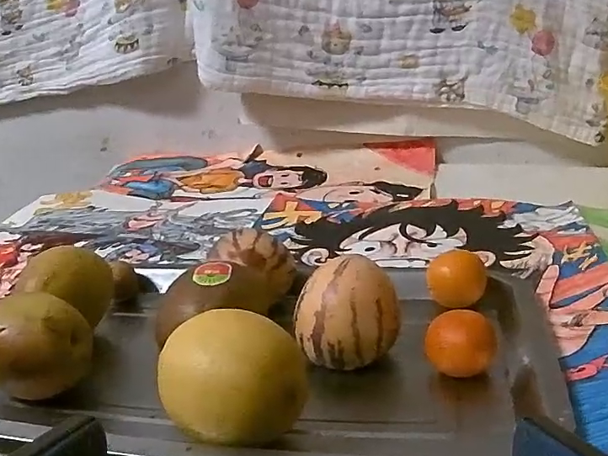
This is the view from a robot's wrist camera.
Q: The green-brown mango located at (31, 346) would vanish from the frame earliest under a pan in which direction, right or left?
A: right
Q: If a flashlight at the green-brown mango located at (31, 346) were aimed straight at the yellow round fruit located at (232, 375), which way across the photo would its beam point, left or right?
A: right
Q: If the camera turned toward the dark metal tray located at (530, 363) and badly overshot, from which edge of the view would the dark metal tray located at (530, 363) leave, left or right?
A: left
Q: In a selfie-style mirrored version of this photo, is the dark metal tray located at (530, 363) on the right side?
A: no
